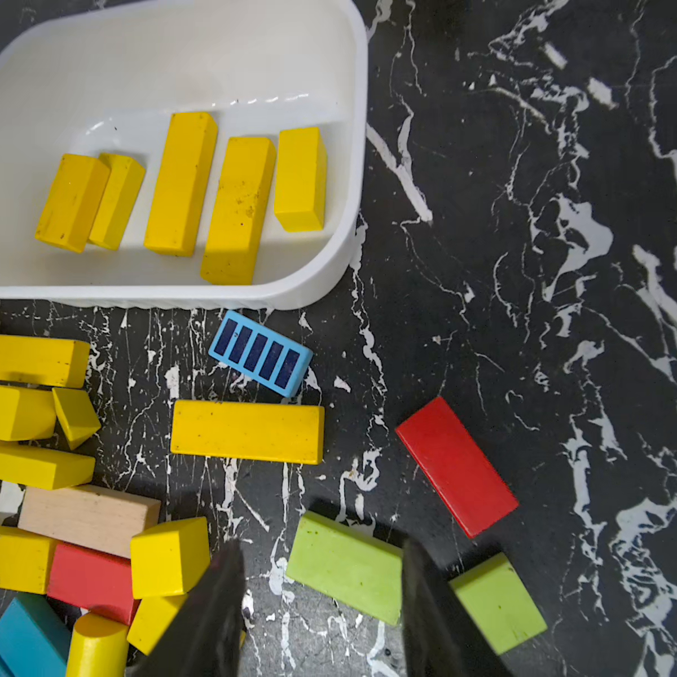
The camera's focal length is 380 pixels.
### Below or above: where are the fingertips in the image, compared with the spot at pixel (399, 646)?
above

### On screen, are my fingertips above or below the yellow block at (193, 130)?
below

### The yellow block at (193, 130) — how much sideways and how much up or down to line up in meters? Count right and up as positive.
[-0.09, 0.09]

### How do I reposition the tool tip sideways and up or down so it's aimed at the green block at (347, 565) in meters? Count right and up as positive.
[0.01, -0.09]

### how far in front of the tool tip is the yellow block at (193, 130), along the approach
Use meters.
0.22

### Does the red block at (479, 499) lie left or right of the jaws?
right

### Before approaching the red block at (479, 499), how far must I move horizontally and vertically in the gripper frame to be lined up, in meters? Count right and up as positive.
[0.08, -0.06]

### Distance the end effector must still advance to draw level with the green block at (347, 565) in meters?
0.06

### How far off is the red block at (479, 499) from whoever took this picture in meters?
0.19

